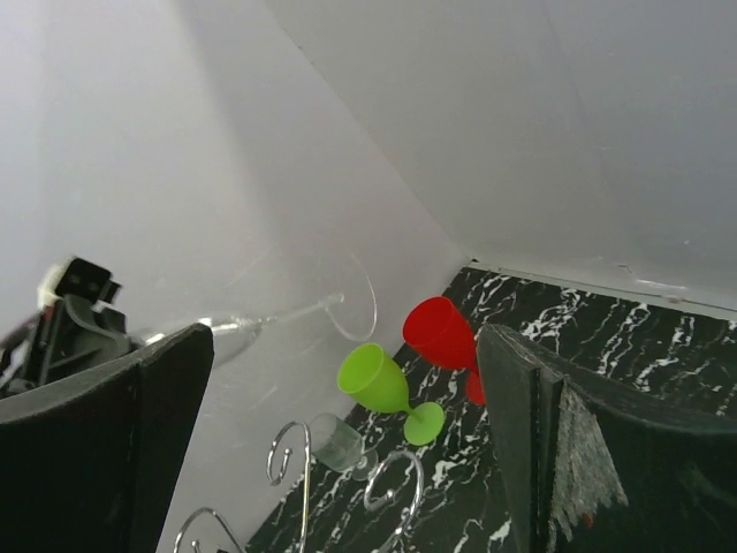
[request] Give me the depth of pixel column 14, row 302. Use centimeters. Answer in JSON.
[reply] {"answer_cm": 61.1}
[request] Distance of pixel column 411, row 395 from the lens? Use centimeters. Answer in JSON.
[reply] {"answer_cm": 78.1}
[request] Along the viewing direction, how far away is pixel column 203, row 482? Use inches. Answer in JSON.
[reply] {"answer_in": 30.7}
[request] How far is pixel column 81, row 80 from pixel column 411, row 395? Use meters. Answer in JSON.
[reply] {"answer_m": 0.682}
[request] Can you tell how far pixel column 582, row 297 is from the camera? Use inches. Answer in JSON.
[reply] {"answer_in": 27.1}
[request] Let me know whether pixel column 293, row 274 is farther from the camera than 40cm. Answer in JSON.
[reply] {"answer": true}
